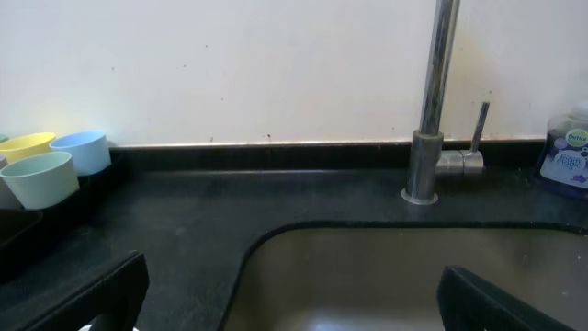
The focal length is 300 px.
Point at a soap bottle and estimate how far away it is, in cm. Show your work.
Pixel: (565, 146)
Opposite edges: (560, 115), (560, 193)
Apparent size = 193 - 115 = 78 px
Real size ≈ 10.8 cm
Depth = focal length · real size / apparent size = 300 · 10.8 / 78 = 41.5 cm
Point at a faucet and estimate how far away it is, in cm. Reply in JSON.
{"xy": [432, 109], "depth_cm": 37.1}
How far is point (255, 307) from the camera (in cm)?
28.4
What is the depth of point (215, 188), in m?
0.473
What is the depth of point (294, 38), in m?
0.439
